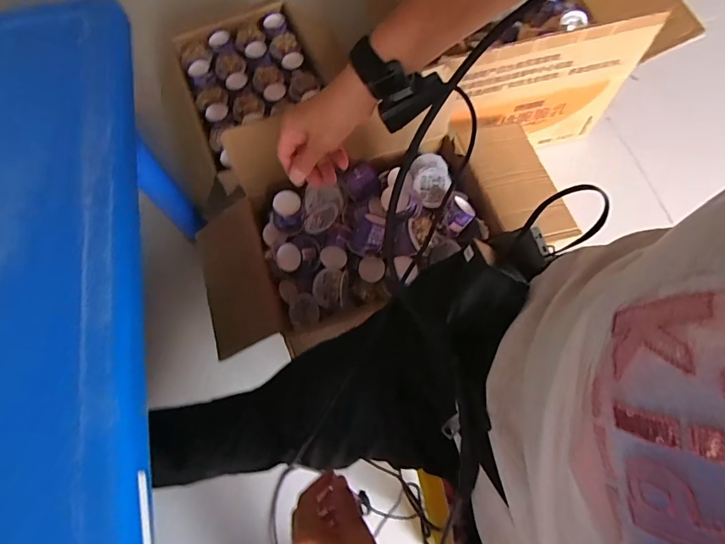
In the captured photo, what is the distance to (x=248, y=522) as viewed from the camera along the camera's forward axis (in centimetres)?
75.3

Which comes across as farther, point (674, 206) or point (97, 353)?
point (674, 206)

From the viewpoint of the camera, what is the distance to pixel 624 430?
0.667ft

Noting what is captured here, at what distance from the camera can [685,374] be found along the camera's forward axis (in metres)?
0.177

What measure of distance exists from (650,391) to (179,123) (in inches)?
38.22

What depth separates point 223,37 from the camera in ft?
3.119

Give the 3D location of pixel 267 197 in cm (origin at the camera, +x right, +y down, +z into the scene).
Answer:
(-18.3, -14.3, 80.3)

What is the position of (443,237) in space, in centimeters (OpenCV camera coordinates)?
(13.8, -5.9, 72.7)

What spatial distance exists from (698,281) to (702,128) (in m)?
0.914

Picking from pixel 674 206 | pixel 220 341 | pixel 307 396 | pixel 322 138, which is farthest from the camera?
pixel 674 206

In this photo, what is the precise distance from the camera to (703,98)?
82.8cm

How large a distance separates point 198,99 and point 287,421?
759 millimetres

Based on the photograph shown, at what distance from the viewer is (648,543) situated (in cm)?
19.0

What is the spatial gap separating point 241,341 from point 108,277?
308 millimetres

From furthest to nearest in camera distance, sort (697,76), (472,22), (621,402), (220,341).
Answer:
1. (697,76)
2. (220,341)
3. (472,22)
4. (621,402)

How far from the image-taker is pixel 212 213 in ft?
2.765

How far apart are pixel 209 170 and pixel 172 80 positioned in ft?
0.833

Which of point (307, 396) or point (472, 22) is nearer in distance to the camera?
point (472, 22)

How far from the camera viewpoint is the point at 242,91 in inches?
35.02

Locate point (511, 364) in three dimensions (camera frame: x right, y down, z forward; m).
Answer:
(0.118, 0.073, 0.336)

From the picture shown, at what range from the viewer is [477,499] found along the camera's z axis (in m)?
0.345

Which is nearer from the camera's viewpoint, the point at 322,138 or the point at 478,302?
the point at 478,302

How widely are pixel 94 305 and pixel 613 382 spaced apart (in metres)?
0.410
